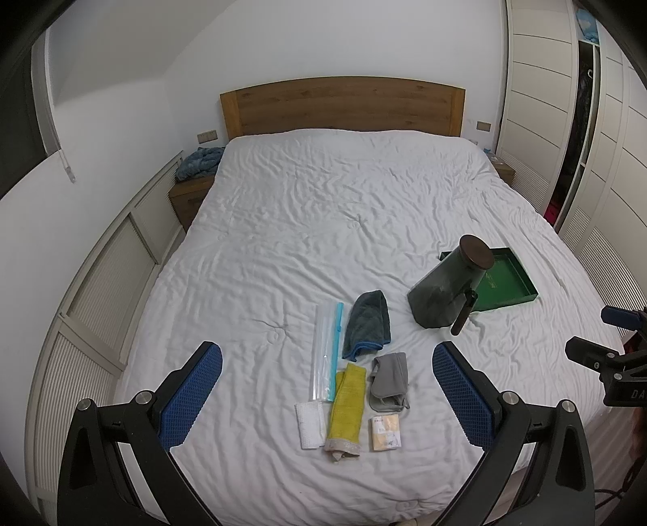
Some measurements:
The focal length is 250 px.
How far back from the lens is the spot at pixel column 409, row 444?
39.8 cm.
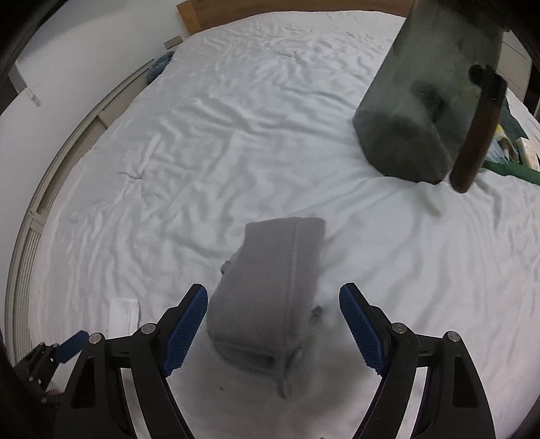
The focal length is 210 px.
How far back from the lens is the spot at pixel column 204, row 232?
24.7 cm.
